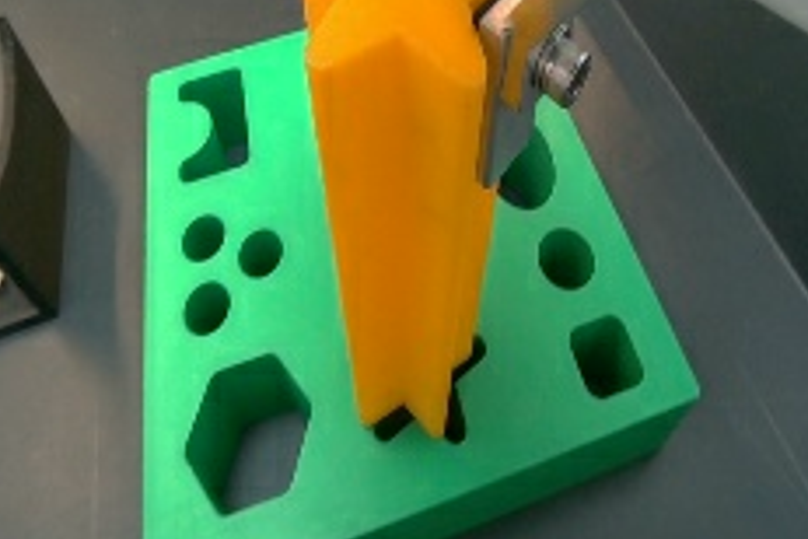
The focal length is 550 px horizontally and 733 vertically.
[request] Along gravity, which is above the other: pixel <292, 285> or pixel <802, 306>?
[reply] Pixel <292, 285> is higher.
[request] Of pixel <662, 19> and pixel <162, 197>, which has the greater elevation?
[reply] Pixel <162, 197> is higher.
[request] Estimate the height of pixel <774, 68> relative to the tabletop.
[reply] It's 6.1cm up.
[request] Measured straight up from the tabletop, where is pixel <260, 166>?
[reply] It's 4.9cm up.
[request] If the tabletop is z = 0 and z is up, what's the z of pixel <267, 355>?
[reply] It's 4.8cm up.
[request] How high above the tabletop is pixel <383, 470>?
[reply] It's 5.0cm up.
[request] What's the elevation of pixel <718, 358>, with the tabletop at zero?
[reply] It's 0.0cm up.
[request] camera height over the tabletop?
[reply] The camera is at 27.1cm.
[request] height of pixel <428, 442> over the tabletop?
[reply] Its height is 5.0cm.
